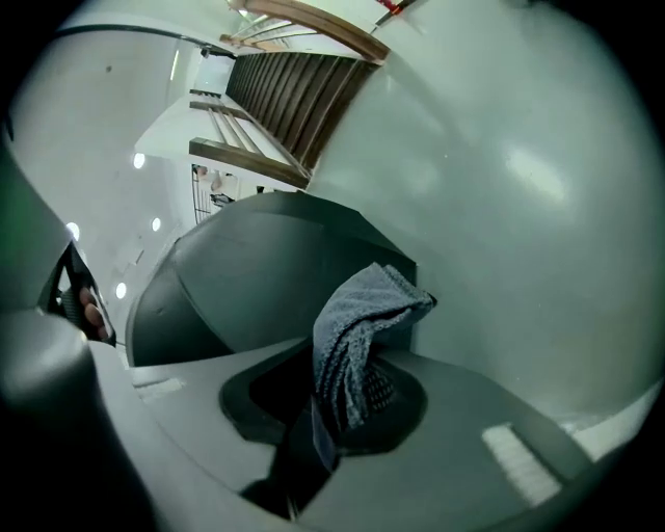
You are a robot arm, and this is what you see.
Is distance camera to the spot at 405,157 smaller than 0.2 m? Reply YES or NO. NO
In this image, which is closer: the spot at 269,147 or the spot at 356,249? the spot at 356,249
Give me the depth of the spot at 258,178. 1.406 m
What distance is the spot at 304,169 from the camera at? 1.476 m
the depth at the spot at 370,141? 0.631 m
